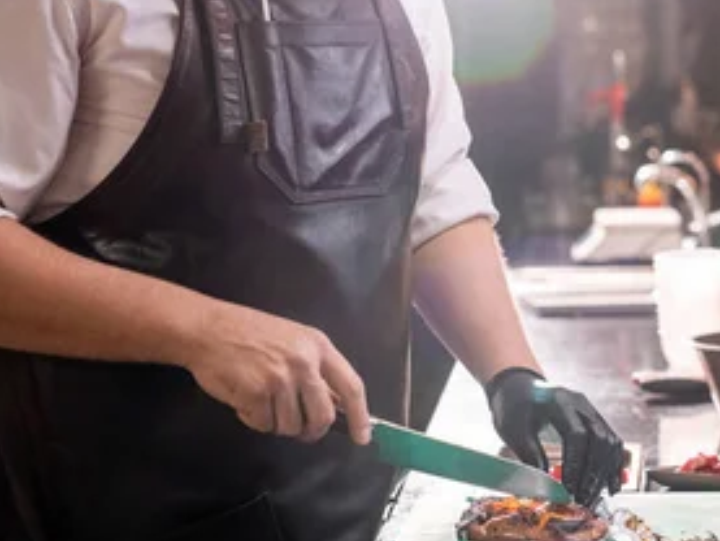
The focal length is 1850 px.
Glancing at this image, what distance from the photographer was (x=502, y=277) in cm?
253

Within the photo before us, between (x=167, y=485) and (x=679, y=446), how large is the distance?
42.6 inches

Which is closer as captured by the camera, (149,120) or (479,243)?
(149,120)

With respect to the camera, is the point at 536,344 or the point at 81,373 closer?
the point at 81,373

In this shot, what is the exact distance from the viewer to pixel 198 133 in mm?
2158

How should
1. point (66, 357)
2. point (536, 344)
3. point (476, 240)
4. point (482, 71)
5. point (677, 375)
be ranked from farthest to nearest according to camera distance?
point (482, 71) → point (536, 344) → point (677, 375) → point (476, 240) → point (66, 357)

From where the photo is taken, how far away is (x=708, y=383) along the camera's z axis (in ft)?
10.3

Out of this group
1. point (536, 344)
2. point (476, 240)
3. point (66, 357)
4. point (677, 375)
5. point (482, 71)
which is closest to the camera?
point (66, 357)

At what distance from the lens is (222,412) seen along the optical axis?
215cm

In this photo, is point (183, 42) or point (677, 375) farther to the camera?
point (677, 375)

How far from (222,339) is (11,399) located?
0.43m

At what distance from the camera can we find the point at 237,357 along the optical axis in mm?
1876

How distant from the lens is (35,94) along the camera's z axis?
6.76 ft

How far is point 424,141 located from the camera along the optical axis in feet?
7.96

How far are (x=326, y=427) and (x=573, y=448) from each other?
1.40 feet

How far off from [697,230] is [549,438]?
10.8ft

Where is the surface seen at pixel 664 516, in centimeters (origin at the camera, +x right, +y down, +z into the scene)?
(37, 30, 228)

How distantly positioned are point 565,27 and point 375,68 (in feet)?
29.0

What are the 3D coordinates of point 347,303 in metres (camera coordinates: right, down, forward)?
(-0.02, 0.04, 2.24)

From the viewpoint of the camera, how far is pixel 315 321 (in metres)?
2.22

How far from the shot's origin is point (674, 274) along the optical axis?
136 inches

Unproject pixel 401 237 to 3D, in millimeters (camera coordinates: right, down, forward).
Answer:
(53, -41, 2344)

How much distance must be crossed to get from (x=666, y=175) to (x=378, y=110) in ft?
12.2
